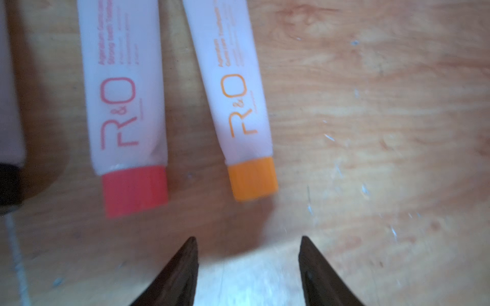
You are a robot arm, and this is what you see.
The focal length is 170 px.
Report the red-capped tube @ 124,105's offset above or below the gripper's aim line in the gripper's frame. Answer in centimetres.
up: 6.8 centimeters
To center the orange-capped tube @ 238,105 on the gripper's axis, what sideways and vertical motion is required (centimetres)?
left: 0.4 centimeters and up: 6.5 centimeters
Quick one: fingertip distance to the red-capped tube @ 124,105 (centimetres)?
9.3 centimeters
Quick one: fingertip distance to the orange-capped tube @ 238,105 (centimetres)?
7.4 centimeters
